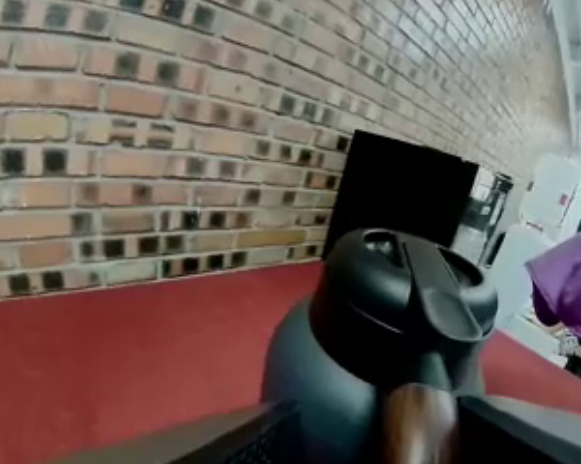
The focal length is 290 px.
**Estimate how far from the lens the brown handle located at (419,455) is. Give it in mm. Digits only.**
73

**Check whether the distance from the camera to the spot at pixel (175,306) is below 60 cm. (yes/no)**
Yes.

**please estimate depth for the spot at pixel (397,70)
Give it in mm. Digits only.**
848

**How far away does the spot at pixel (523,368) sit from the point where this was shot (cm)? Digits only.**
36.3

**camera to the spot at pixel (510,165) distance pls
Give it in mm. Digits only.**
1891

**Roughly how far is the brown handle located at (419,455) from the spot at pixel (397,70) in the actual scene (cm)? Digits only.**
103.0

